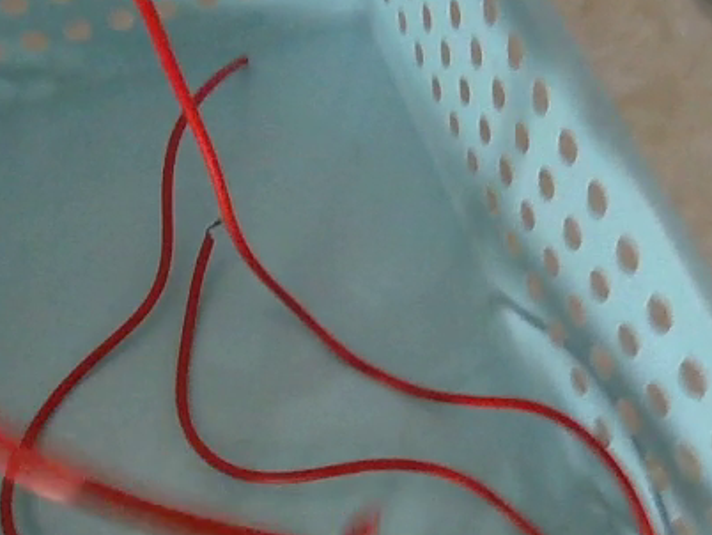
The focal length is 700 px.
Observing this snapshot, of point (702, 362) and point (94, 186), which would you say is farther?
point (94, 186)

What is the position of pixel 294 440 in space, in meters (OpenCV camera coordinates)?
(-0.018, 0.050, 0.199)

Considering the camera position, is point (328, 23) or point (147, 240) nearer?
point (147, 240)

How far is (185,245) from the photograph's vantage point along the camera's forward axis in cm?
22.5

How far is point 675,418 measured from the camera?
149 mm

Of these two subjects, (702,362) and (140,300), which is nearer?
(702,362)

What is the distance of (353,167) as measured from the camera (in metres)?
0.239

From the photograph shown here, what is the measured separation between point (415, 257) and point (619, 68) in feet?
0.375

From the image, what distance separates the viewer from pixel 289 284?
22.0 cm

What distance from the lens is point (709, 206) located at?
0.789 ft

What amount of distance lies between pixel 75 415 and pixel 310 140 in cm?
11.7

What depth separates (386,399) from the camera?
20.5cm

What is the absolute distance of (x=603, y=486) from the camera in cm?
18.8

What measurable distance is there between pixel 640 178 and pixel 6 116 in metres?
0.209

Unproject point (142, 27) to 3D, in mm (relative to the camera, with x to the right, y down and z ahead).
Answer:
(-72, -81, 243)

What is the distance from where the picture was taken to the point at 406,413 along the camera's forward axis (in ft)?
0.667

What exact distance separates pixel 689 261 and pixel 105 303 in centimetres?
16.5

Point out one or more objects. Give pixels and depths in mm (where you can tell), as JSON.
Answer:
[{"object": "blue basket", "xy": [537, 172], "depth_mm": 182}, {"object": "red cable", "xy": [29, 470]}]
